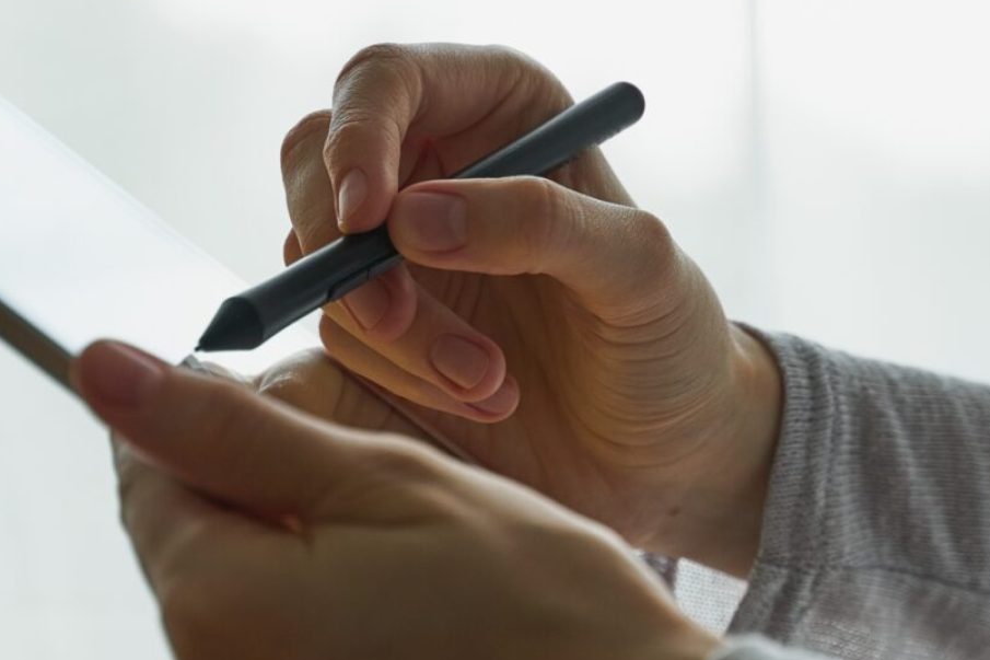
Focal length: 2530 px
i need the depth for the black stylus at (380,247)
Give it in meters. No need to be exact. 0.65m
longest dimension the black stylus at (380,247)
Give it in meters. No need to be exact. 0.13m
